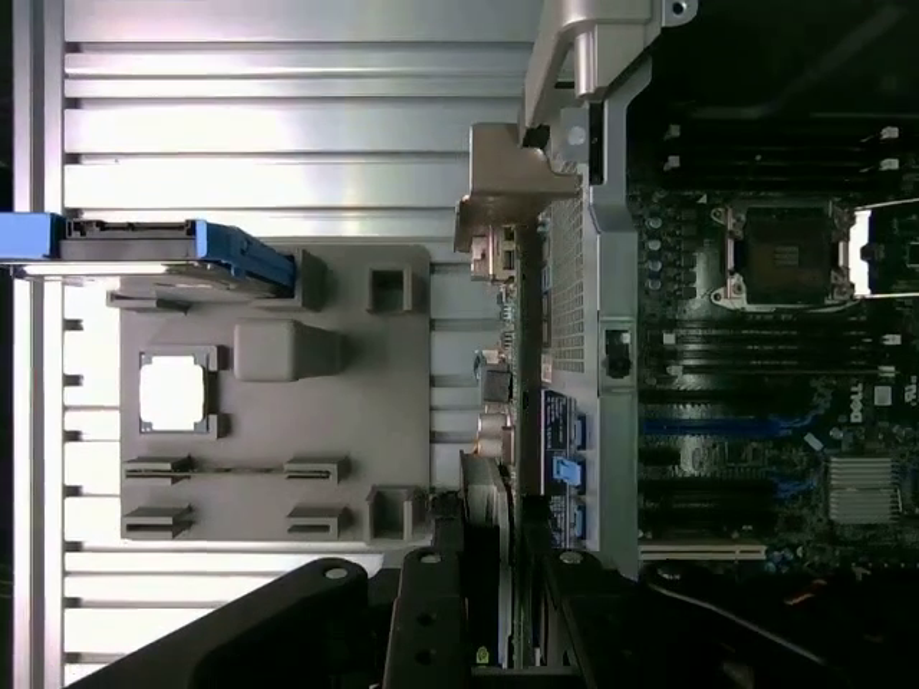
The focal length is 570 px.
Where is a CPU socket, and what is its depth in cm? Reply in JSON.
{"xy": [786, 247], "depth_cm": 38.1}
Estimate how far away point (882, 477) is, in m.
0.377
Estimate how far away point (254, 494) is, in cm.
39.7
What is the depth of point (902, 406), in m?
0.381
